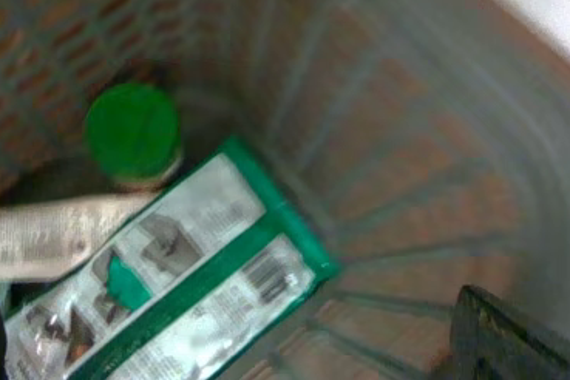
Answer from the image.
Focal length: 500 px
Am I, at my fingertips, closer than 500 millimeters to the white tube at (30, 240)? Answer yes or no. Yes
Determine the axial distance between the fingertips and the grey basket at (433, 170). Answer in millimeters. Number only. 148
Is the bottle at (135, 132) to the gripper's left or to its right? left
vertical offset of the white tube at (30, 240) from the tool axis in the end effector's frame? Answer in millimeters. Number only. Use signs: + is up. -154
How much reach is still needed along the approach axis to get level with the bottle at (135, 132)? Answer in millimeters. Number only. 259
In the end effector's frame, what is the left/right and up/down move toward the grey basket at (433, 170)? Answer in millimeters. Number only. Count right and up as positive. 101, -52
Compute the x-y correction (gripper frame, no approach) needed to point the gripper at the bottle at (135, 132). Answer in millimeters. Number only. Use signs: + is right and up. -70, -83
